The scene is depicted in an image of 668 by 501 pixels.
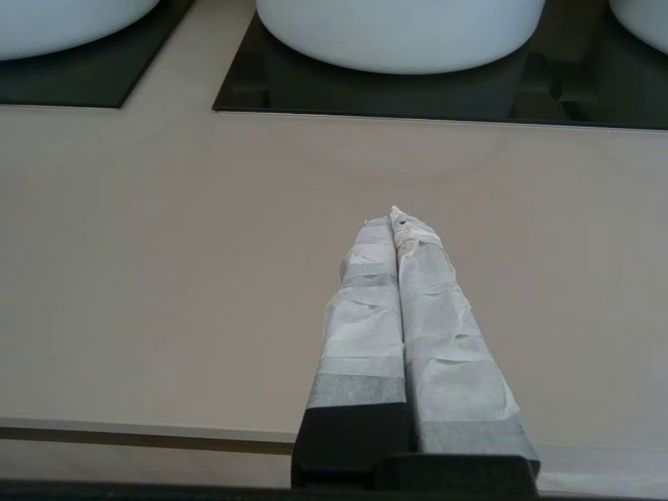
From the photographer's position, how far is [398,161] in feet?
1.12

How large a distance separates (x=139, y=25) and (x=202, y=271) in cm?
35.8

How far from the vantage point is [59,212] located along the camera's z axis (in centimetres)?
32.1

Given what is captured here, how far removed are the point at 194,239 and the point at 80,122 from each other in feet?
0.60

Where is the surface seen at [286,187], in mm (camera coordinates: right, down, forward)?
(-34, -45, 328)

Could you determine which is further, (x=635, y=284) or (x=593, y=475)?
(x=635, y=284)

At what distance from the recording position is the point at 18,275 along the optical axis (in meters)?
0.29

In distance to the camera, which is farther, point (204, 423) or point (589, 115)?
point (589, 115)

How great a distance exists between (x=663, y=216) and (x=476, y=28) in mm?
217

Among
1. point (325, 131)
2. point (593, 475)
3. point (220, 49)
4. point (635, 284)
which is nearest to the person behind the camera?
point (593, 475)

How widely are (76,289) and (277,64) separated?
0.902ft

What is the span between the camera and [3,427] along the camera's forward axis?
22.8 centimetres

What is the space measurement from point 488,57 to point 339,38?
14.0 centimetres

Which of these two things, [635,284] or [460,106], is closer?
[635,284]

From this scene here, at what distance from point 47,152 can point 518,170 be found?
1.204ft

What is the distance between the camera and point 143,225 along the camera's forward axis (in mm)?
310

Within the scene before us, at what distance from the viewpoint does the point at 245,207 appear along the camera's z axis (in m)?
0.32

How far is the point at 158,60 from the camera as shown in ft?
1.48

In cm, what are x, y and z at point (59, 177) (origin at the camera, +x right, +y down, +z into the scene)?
(-20.6, -5.5, 34.6)

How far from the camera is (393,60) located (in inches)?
15.71

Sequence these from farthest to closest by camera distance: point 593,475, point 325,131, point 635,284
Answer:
point 325,131 → point 635,284 → point 593,475

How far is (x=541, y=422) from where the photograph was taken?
8.44 inches

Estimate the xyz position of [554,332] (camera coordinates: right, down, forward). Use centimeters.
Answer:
(12.4, 4.6, 24.5)
